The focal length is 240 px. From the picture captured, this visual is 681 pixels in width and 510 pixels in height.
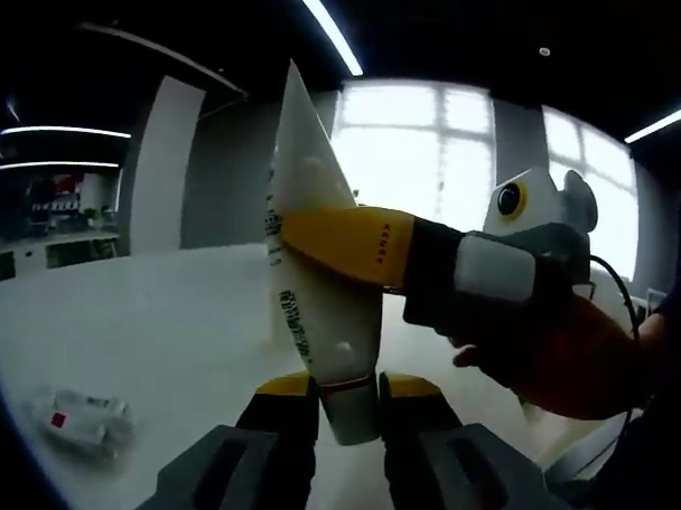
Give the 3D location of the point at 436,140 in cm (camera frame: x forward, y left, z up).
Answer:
(201.1, -93.5, 114.2)

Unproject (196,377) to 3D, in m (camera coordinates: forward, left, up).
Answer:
(0.190, 0.152, -0.126)

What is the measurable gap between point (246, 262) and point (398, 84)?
8.065 feet

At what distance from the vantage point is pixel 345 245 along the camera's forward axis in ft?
0.24

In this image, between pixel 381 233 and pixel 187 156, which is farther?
pixel 187 156

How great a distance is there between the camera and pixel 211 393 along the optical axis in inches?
6.89

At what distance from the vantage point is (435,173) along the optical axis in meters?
2.05

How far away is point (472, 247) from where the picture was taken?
66mm

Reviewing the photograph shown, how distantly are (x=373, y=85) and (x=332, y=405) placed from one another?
9.348 ft

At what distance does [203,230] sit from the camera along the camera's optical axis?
2.82 metres

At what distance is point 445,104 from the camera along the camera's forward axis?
1931 mm

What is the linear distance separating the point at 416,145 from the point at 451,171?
1.414ft

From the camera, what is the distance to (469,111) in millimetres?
1858

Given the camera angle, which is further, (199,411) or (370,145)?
(370,145)

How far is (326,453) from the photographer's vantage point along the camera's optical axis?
5.17 inches

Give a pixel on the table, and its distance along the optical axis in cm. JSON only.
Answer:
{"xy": [167, 330], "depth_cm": 26.4}

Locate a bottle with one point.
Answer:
(81, 419)

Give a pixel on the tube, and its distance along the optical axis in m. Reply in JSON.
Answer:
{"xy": [311, 305], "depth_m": 0.084}

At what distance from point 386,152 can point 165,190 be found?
2.40 meters

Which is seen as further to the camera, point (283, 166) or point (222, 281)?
point (222, 281)
